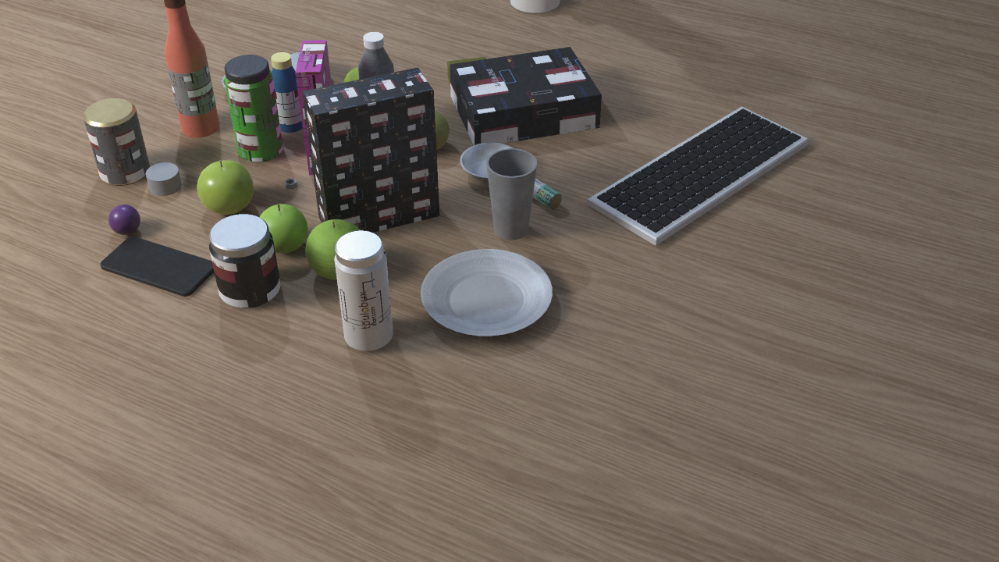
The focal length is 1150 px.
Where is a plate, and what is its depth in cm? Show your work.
Location: (486, 292)
Edges: (421, 292), (552, 292)
Size in the image = 552 − 421 = 131 px
Physical size ≈ 17.1 cm
Distance from the camera = focal length × physical size / size in the image = 1150 × 17.1 / 131 = 150.1 cm
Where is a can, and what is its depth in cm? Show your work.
Location: (116, 141)
Edges: (105, 99), (129, 184)
Size in the image = √((129 − 105)² + (184 − 99)²) = 88 px
Physical size ≈ 12.7 cm
Distance from the camera = focal length × physical size / size in the image = 1150 × 12.7 / 88 = 166.0 cm
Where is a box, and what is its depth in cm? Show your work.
Location: (524, 96)
Edges: (455, 106), (595, 86)
Size in the image = √((595 − 455)² + (106 − 86)²) = 141 px
Physical size ≈ 22.1 cm
Distance from the camera = focal length × physical size / size in the image = 1150 × 22.1 / 141 = 180.2 cm
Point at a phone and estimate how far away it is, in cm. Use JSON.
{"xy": [158, 266], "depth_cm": 155.6}
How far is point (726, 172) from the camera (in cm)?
170.1
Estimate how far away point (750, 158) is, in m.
1.73
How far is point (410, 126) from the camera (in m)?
1.53
